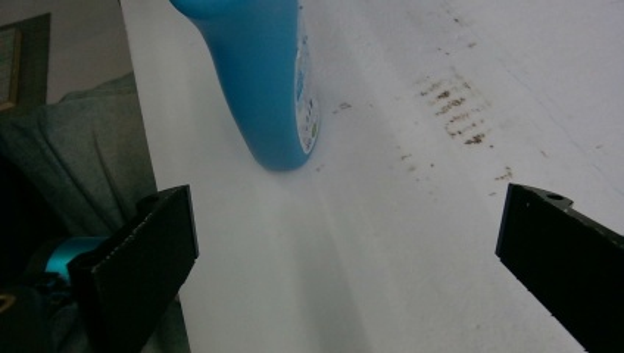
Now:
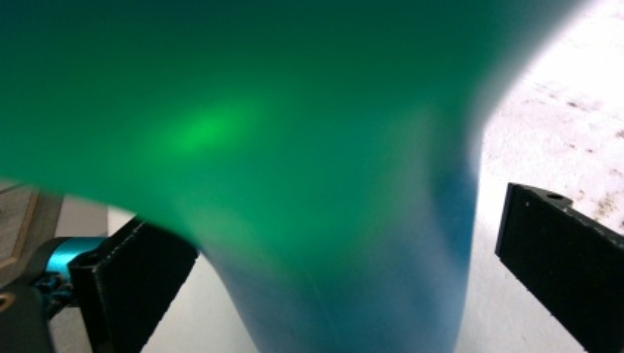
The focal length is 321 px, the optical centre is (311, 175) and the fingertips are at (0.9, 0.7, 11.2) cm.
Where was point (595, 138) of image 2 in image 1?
[456, 46]
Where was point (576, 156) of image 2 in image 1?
[437, 56]
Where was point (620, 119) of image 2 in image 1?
[476, 35]
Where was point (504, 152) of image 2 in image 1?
[397, 47]
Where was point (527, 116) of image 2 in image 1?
[424, 24]
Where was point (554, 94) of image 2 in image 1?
[449, 10]
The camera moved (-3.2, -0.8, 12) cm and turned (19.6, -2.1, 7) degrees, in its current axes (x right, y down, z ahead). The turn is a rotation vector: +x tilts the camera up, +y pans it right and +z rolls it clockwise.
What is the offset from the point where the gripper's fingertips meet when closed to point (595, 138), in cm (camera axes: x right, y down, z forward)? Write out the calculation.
In image 1: (456, 46)
Lens distortion: small
Without the rotation = (456, 46) rotated by (-19.6, 2.1, -7) degrees = (449, 145)
Disparity in x = 449 - 595 = -146 px
Pixels from centre = 449 - 311 = 138 px
Depth = (focal length · move right - pixels from centre · move ahead) / disparity = (321 · (-3.2) - 138 · 12) / (-146) = (-1027.2 - 1656) / (-146) = -2683.2 / (-146) = 18.4 cm
Right of the camera = (x - centre x) · depth / focal length = (595 - 311) · 18.4 / 321 = 16.3 cm
Down from the camera = (y - centre y) · depth / focal length = (138 - 175) · 18.4 / 321 = -2.1 cm
Offset = (right, down, depth) - fingertips = (16.3, -2.1, 18.4) - (0.9, 0.7, 11.2) = (15.4, -2.8, 7.2) cm
Between the fingers? no
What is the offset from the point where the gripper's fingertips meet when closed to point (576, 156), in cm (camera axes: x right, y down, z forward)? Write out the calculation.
In image 1: (437, 56)
Lens distortion: small
Without the rotation = (437, 56) rotated by (-19.6, 2.1, -7) degrees = (433, 156)
Disparity in x = 433 - 576 = -143 px
Pixels from centre = 433 - 311 = 122 px
Depth = (focal length · move right - pixels from centre · move ahead) / disparity = (321 · (-3.2) - 122 · 12) / (-143) = (-1027.2 - 1464) / (-143) = -2491.2 / (-143) = 17.4 cm
Right of the camera ≈ 14.5 cm
Down from the camera ≈ -1.1 cm
Offset = (right, down, depth) - fingertips = (14.5, -1.1, 17.4) - (0.9, 0.7, 11.2) = (13.6, -1.8, 6.2) cm
Between the fingers? no
